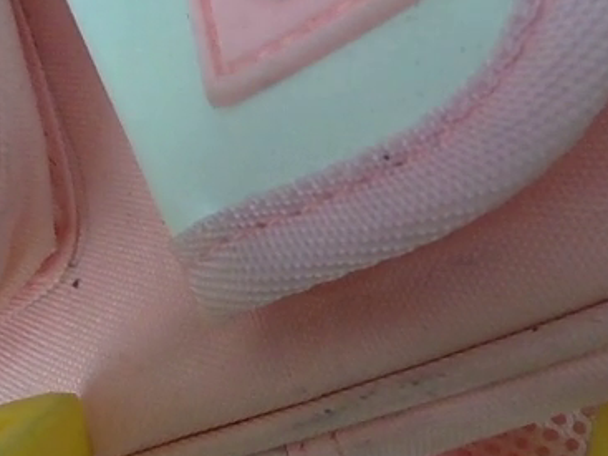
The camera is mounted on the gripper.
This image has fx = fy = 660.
1. Please report the distance between the lens and point (516, 42).
1: 13.2 centimetres
2: 9.1 centimetres
3: 6.3 centimetres
4: 4.4 centimetres
3
2. Taking depth into account, what's the distance between point (491, 289) and point (516, 42)?
1: 8.1 centimetres
2: 4.9 centimetres
3: 1.8 centimetres
4: 3.0 centimetres
4
3. How far into the scene is point (325, 435), counting from the camera?
1: 1.0 centimetres
2: 4.3 centimetres
3: 8.8 centimetres
4: 2.1 centimetres
3
4. How far away does point (73, 266) sit from the point where this was shot?
1: 10.4 centimetres
2: 22.8 centimetres
3: 49.8 centimetres
4: 108.8 centimetres
1
5. Depth estimate for point (207, 126), please.
1: 7.8 centimetres
2: 14.5 centimetres
1
